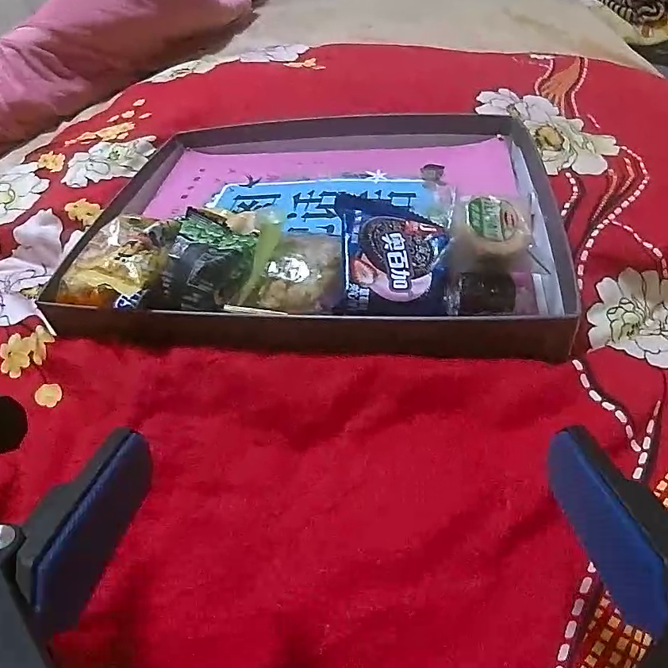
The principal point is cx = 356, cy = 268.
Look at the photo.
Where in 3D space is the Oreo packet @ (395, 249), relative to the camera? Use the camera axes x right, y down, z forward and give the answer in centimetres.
[2.1, -2.1, 24.0]
